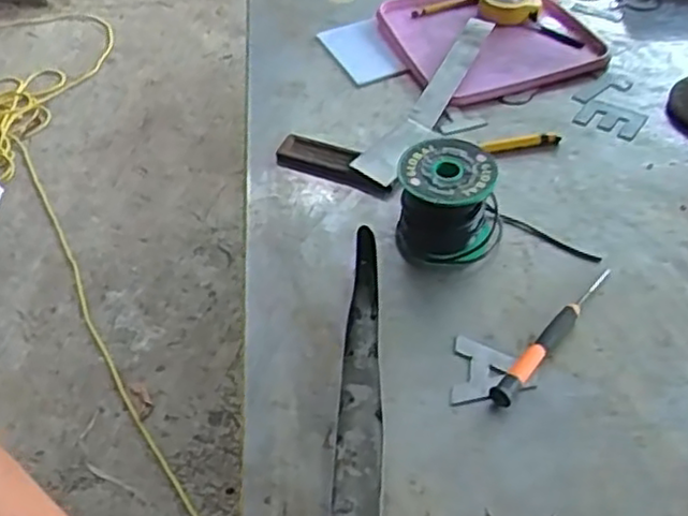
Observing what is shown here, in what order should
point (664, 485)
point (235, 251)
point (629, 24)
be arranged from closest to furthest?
point (664, 485)
point (629, 24)
point (235, 251)

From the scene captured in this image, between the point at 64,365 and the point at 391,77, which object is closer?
the point at 391,77

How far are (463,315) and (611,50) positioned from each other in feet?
1.236

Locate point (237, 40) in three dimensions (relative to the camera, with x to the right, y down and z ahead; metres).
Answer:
(-0.305, -0.624, 2.126)

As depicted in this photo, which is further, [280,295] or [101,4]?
[101,4]

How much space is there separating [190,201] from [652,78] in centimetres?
119.9

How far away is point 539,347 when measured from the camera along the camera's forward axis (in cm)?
49.4

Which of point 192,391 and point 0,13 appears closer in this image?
point 192,391

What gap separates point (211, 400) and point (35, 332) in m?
0.428

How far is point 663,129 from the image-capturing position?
679mm

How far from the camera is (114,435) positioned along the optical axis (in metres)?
1.352

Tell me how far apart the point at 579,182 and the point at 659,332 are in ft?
0.536

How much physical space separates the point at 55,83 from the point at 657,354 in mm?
1960

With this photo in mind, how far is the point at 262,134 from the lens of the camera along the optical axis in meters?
0.677

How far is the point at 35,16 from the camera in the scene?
232.9cm

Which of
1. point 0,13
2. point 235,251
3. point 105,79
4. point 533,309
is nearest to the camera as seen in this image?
point 533,309

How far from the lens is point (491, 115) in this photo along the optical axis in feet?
2.272

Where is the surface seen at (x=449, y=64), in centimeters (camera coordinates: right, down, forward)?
(10.4, -19.2, 74.3)

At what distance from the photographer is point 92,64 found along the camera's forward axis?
2.231 meters

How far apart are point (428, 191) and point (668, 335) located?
18.7 centimetres

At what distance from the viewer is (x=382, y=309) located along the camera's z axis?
53.4 cm

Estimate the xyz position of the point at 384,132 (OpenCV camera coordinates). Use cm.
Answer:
(3.7, -11.4, 67.9)

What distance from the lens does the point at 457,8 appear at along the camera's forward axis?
2.699 feet
